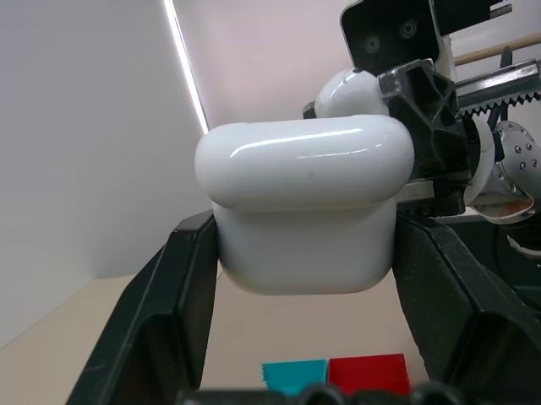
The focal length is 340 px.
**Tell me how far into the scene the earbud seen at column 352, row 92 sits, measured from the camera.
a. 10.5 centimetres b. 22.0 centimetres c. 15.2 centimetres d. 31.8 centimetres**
a.

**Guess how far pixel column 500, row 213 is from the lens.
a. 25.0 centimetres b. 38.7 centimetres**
a.

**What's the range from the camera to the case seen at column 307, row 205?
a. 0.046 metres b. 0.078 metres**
b.

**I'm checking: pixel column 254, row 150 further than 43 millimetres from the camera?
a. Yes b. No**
a.

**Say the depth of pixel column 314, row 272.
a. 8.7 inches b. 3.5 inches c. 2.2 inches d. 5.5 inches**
b.

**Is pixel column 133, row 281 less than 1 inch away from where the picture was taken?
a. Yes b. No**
b.

